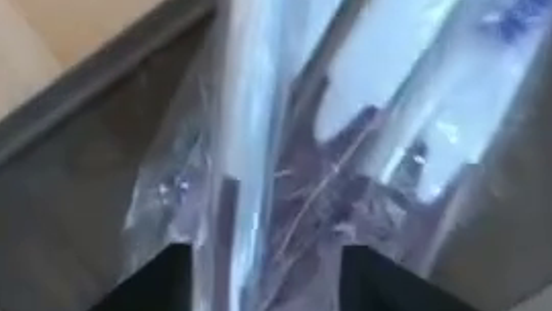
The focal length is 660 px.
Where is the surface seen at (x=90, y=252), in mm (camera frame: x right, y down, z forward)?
(-54, 28, 187)

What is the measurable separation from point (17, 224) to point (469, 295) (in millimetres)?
133

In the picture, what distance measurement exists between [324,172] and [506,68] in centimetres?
3.9

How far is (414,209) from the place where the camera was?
0.144 m

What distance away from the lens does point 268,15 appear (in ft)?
0.380

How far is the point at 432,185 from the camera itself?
0.142 meters

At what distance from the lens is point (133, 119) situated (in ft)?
0.590

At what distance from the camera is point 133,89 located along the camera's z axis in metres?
0.178

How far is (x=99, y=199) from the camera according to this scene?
0.184 meters

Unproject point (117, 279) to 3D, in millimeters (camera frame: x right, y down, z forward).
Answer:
(-47, 36, 190)

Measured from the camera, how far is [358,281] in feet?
0.311

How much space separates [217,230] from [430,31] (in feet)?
0.175

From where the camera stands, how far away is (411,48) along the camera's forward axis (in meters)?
0.123

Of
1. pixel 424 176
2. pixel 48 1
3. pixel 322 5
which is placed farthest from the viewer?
pixel 48 1

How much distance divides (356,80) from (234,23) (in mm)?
25

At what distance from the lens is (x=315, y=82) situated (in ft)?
0.412

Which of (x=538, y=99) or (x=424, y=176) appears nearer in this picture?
(x=424, y=176)

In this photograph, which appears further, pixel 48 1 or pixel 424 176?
pixel 48 1

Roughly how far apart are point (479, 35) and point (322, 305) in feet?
0.216

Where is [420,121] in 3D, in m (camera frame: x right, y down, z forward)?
(0.028, -0.007, 0.134)

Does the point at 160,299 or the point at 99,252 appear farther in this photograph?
the point at 99,252

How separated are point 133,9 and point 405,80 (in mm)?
81

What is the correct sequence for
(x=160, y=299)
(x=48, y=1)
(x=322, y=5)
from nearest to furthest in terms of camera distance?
(x=160, y=299), (x=322, y=5), (x=48, y=1)
